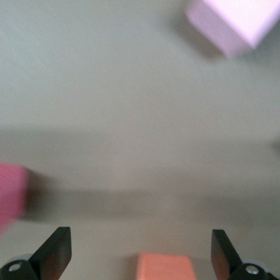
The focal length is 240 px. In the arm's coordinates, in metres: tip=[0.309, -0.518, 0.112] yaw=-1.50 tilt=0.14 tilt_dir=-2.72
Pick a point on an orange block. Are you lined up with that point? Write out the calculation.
Orange block: at (166, 276)
Where the gripper would land: (142, 180)
Offset right in the image ≈ 0.023 m
Offset up in the image ≈ -0.096 m
Image right, in the arm's axes = (cos(yaw), sin(yaw)) = (cos(-1.50), sin(-1.50)) = (0.071, -0.997)
Image up, in the arm's axes = (-sin(yaw), cos(yaw)) = (0.997, 0.071)
Move = offset right × image right + offset up × image up = 0.023 × (0.071, -0.997) + (-0.096) × (0.997, 0.071) = (-0.094, -0.030) m
Goal = tip + move = (0.309, -0.518) + (-0.094, -0.030) = (0.215, -0.548) m
Distance to move = √((-0.094)² + (-0.030)²) = 0.099 m
Lined up (within 0.02 m)? 0.099 ≥ 0.02, so no
